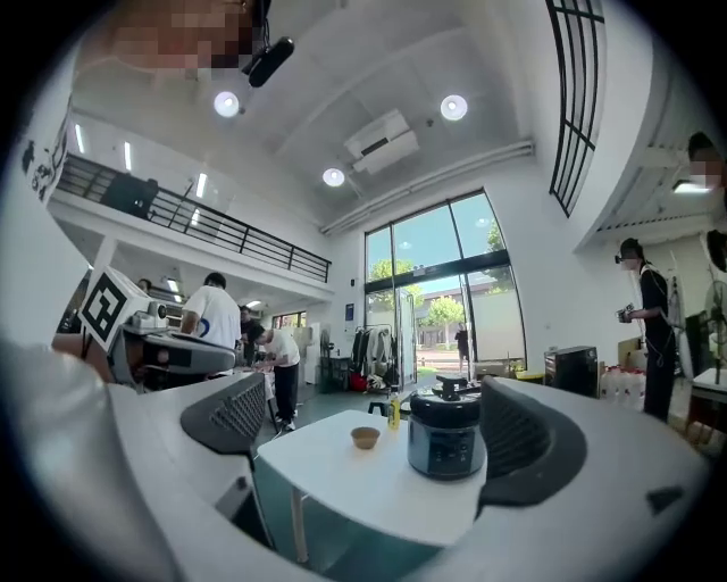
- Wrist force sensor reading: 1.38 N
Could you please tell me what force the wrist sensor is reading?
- The wrist force sensor is reading 1.38 N.
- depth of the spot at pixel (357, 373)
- about 4.55 metres
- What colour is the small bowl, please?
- Brown
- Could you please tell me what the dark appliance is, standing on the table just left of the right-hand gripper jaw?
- An electric cooker
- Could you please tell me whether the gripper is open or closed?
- The gripper is open.
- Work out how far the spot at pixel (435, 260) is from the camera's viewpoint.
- about 4.43 metres
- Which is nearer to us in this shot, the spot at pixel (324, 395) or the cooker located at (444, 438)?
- the cooker located at (444, 438)
